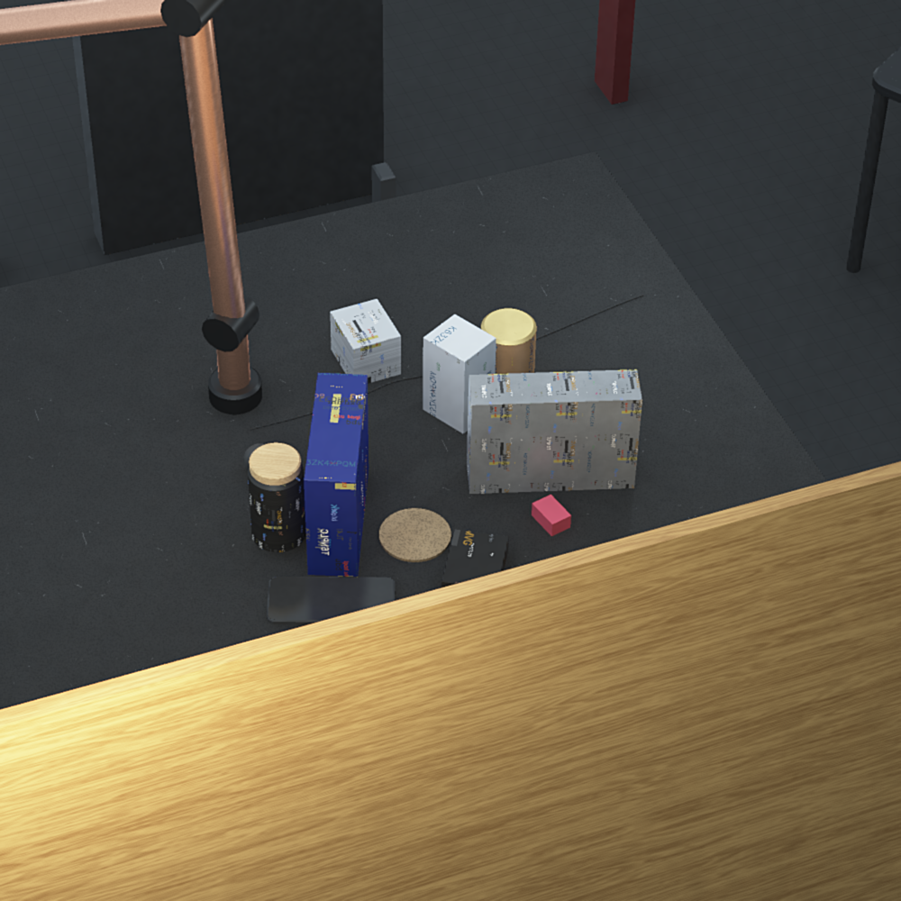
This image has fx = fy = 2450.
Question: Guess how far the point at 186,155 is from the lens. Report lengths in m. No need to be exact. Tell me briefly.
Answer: Looks like 4.8 m.

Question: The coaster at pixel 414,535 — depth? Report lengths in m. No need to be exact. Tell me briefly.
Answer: Estimated at 3.1 m.

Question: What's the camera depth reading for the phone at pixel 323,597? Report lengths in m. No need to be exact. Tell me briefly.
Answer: Maybe 3.1 m.

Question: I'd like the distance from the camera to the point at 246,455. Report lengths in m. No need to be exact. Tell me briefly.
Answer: 3.2 m.

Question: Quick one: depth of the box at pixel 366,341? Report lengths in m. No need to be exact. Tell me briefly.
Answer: The box at pixel 366,341 sits about 3.3 m away.

